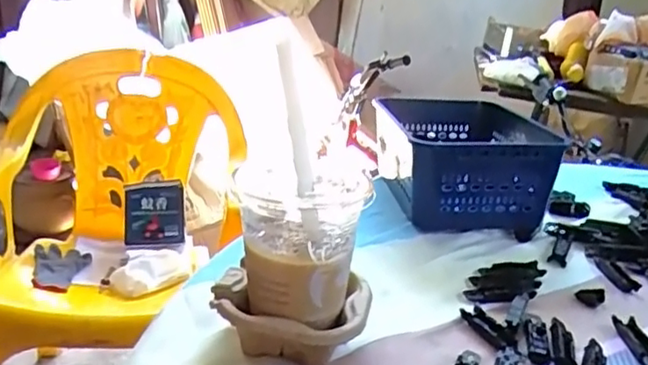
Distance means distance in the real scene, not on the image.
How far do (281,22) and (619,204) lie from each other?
2.038m

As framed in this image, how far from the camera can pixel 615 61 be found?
203.0 cm

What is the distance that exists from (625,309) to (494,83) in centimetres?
170.1

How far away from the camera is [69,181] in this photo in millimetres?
2431

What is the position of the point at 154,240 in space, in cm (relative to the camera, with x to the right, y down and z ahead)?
(-42.5, 14.6, 154.8)

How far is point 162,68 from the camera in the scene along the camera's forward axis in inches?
64.40

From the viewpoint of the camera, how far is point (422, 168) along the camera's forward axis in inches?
25.13

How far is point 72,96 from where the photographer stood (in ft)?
5.489

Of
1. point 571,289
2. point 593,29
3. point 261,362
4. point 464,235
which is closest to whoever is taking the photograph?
point 261,362

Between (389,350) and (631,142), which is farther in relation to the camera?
(631,142)

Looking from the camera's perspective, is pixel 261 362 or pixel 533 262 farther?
pixel 533 262

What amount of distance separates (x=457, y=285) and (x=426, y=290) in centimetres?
3.4

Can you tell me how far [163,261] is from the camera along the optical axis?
1.426 meters

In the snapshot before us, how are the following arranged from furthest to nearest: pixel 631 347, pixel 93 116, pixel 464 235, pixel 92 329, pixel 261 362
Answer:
pixel 93 116 > pixel 92 329 > pixel 464 235 > pixel 631 347 > pixel 261 362

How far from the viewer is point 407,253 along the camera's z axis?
0.613 meters

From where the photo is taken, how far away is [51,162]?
2.464 metres

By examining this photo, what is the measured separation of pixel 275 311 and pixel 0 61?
2.469m

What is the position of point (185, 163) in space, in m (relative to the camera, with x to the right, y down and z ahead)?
(-0.374, -0.051, 1.671)

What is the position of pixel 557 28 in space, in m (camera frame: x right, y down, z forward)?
(0.946, -0.625, 2.509)

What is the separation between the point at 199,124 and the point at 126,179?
0.252 meters

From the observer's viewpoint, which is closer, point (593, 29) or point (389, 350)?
point (389, 350)

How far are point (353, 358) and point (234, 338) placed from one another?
8.7cm

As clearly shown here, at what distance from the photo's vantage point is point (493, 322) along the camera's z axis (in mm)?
494
